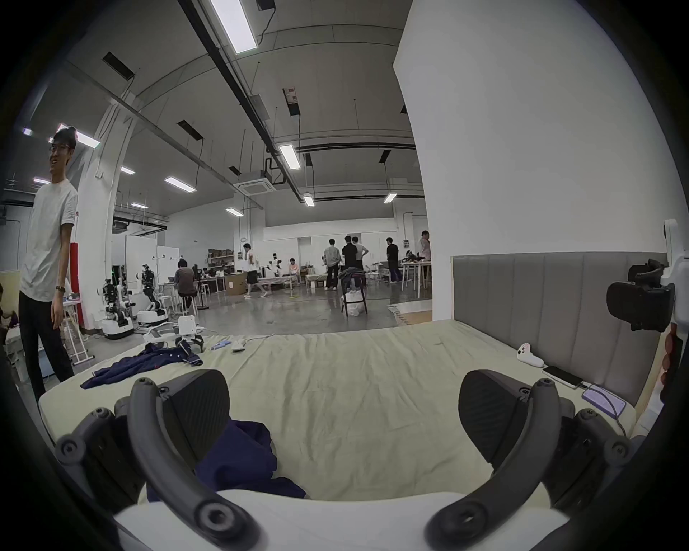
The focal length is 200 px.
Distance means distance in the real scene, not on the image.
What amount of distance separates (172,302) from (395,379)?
16.539 ft

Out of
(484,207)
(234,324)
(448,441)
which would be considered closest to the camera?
(448,441)

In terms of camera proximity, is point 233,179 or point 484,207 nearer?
point 484,207

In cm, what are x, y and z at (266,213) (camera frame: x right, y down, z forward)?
(-318.6, -253.2, 762.7)

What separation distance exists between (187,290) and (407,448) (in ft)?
15.372

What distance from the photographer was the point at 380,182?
26.874 ft

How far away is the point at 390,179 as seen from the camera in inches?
316.19

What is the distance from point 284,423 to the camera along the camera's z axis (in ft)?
1.333

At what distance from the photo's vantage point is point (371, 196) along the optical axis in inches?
303.68

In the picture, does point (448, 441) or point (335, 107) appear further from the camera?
point (335, 107)

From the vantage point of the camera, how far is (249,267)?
7.340 m

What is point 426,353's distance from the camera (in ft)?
2.413

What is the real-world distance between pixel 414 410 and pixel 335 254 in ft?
19.855

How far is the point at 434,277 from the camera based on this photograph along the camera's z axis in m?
1.535

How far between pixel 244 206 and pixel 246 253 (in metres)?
2.125

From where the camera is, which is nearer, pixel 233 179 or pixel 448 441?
pixel 448 441

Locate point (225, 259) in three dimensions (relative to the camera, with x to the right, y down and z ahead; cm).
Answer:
(-481.9, -68.6, 736.4)

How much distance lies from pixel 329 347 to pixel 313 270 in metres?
6.736

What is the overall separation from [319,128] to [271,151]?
7.236 feet

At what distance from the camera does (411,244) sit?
7.471m

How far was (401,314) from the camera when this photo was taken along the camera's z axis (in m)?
2.990

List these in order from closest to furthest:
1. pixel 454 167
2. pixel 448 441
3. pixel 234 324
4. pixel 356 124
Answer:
pixel 448 441
pixel 454 167
pixel 234 324
pixel 356 124

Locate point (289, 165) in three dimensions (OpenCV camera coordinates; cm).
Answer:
(-137.9, -277.2, 448.0)
